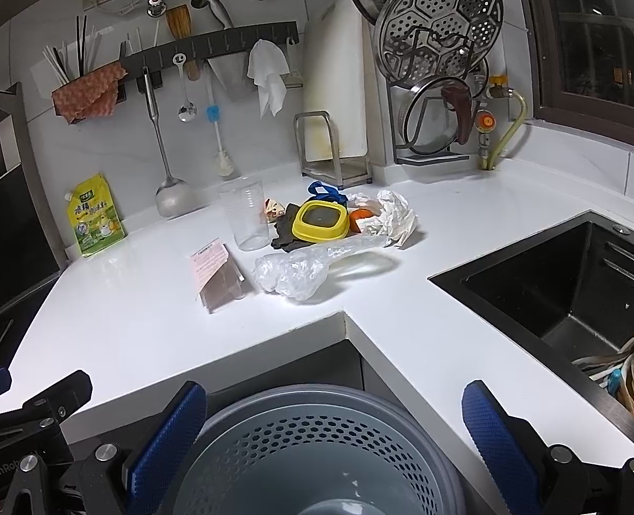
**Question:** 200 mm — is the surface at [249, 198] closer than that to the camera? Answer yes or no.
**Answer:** No

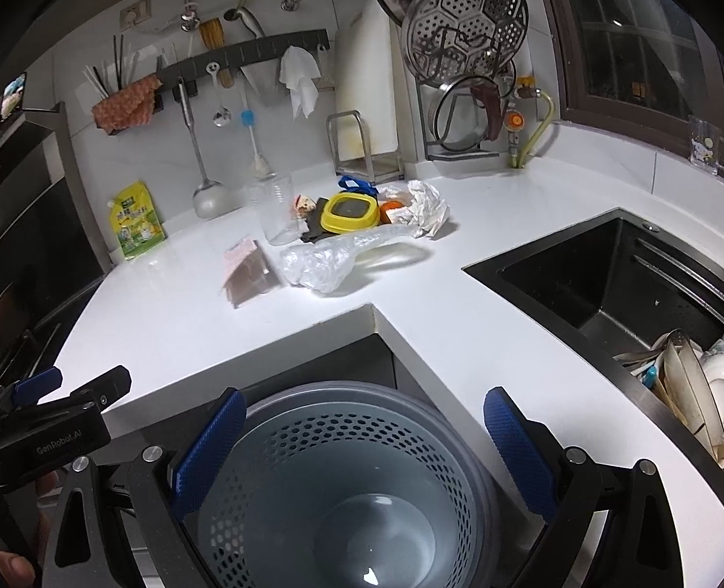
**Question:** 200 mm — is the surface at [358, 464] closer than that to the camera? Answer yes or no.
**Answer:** No

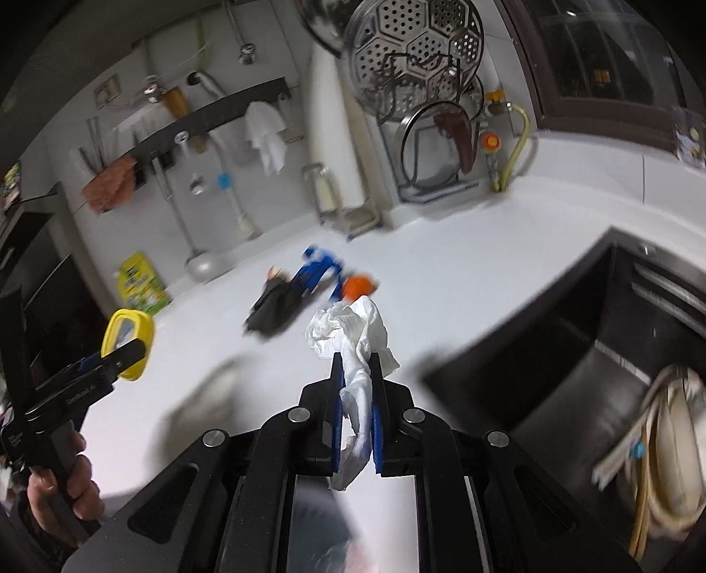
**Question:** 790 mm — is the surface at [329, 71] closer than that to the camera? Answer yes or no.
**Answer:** Yes

